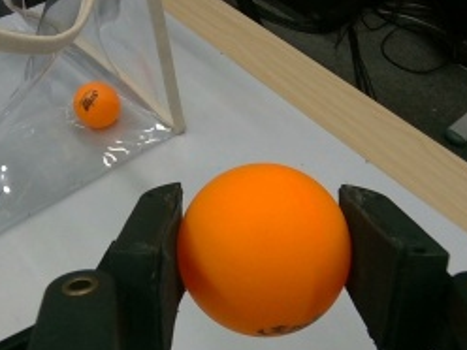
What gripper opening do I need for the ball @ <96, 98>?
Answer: About 1.5 inches
